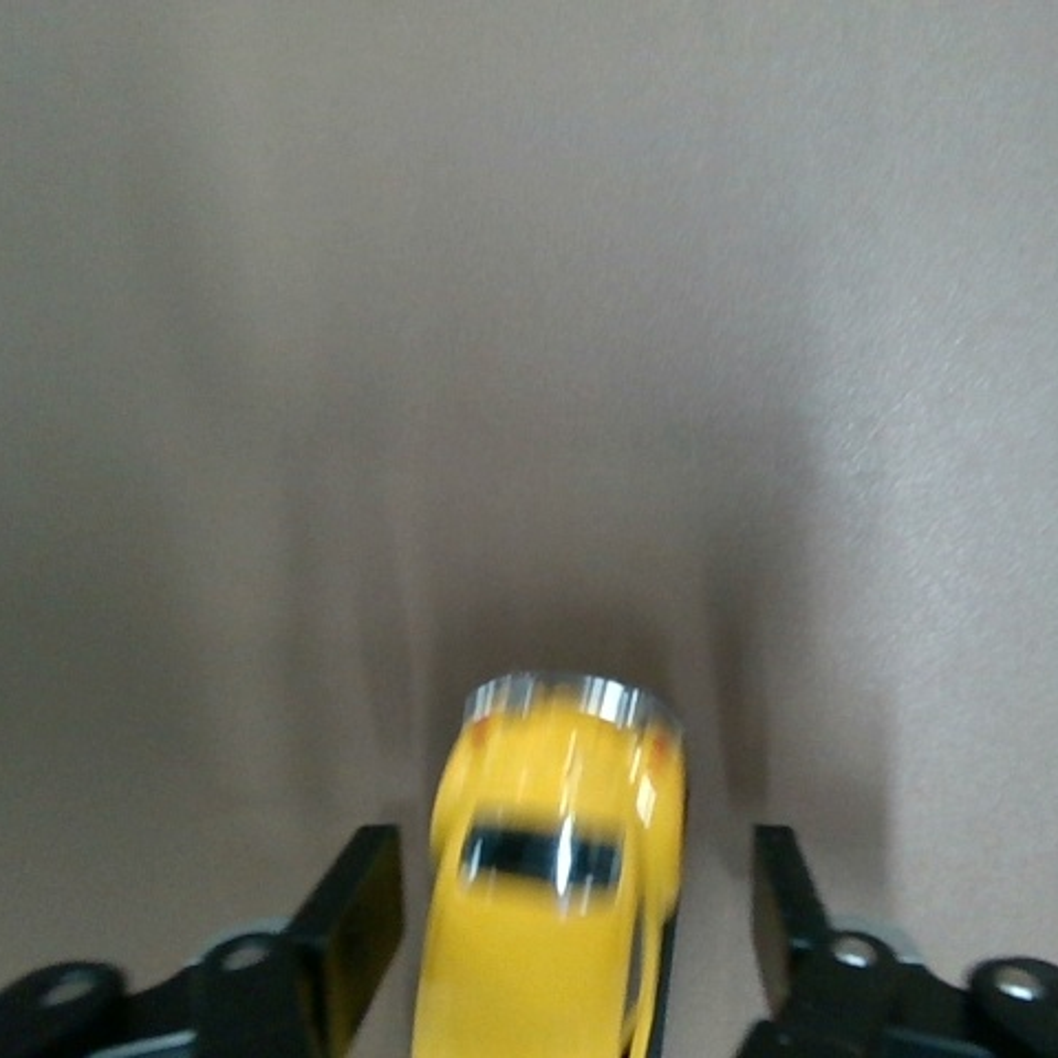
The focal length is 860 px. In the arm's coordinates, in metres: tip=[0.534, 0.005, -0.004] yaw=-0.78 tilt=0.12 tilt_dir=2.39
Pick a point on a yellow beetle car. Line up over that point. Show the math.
Yellow beetle car: pixel (558, 869)
Spot straight below the gripper: (574, 861)
Gap right in the image ≈ 0.004 m
Gap up in the image ≈ 0.016 m
Image right, in the arm's axes = (cos(yaw), sin(yaw)) = (cos(-0.78), sin(-0.78)) = (0.711, -0.703)
Image up, in the arm's axes = (-sin(yaw), cos(yaw)) = (0.703, 0.711)
Move = gap right × image right + gap up × image up = 0.004 × (0.711, -0.703) + 0.016 × (0.703, 0.711) = (0.014, 0.009) m
Target = tip + move = (0.534, 0.005) + (0.014, 0.009) = (0.548, 0.014) m
Distance to move = √(0.014² + 0.009²) = 0.017 m
Lined up to begin with (within 0.02 m)? 0.017 < 0.02, so yes
